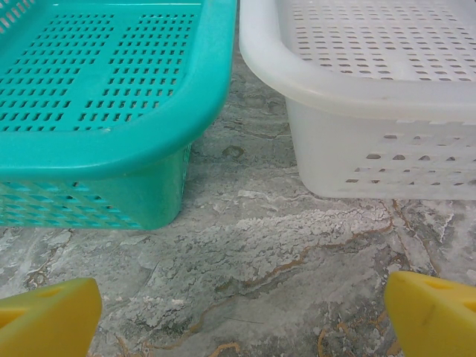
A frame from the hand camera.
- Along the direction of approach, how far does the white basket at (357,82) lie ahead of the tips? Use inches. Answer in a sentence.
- The along-axis distance from the fingertips to the white basket at (357,82) works out to 0.4 in.
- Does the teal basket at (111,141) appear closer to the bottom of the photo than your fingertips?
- No.
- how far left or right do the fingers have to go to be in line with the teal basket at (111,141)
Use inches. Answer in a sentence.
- The lateral shift required before the jaws line up with the teal basket at (111,141) is 1.2 in left.
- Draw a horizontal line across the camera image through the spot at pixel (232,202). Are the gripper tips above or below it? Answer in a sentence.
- The gripper tips appear below the spot at pixel (232,202) in the camera image.
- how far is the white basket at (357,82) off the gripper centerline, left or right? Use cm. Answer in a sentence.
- Seen from the wrist camera, the white basket at (357,82) is offset from the fingertips by 3.1 cm right.
